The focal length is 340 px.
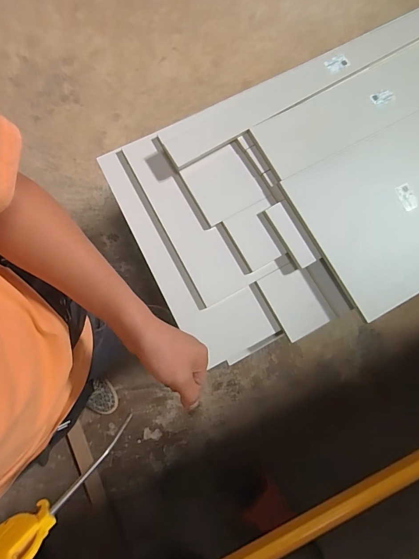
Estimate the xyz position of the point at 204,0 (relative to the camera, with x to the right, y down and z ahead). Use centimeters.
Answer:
(-2.5, -139.0, 155.2)

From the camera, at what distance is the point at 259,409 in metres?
1.403

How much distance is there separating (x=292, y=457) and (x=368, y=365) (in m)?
0.480

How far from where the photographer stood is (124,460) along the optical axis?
131.9 centimetres

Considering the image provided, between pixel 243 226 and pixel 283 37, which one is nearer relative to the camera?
pixel 243 226

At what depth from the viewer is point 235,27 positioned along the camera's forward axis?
1.478 meters

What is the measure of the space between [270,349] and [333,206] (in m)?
0.774

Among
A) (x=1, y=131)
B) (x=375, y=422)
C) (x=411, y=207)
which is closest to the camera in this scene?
(x=1, y=131)

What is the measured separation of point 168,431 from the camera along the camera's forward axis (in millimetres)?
1349

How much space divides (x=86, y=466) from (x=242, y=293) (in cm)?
97.2

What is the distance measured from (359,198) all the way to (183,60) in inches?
48.89

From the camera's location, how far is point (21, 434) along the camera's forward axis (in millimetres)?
371

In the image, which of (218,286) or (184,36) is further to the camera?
(184,36)

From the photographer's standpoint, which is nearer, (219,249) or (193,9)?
(219,249)

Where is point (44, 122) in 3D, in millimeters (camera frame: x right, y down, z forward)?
(-781, -744, 1494)

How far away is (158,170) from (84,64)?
3.916ft

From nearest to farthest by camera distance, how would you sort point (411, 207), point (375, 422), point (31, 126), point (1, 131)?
point (1, 131)
point (411, 207)
point (375, 422)
point (31, 126)

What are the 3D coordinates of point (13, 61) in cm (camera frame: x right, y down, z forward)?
(-95.6, -106.4, 150.3)

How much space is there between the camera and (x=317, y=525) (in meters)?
0.631

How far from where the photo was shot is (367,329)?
1.473 metres

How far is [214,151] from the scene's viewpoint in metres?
0.798

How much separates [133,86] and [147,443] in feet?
5.053

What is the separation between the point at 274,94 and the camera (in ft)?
2.606
